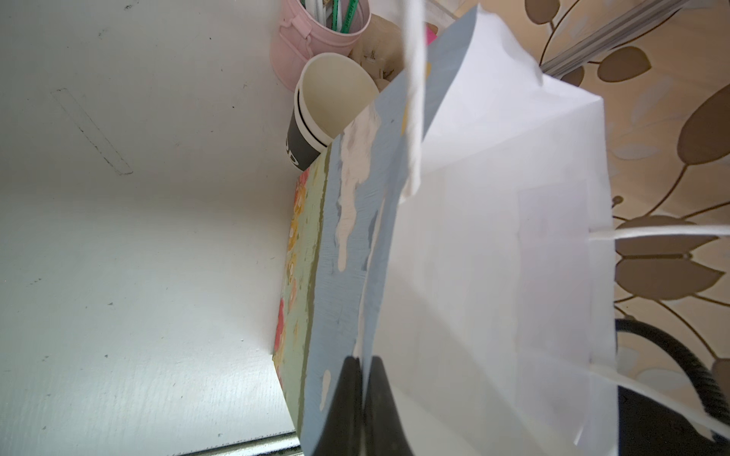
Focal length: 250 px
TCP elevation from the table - 0.24 m
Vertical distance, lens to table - 0.33 m
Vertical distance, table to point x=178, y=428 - 0.00 m
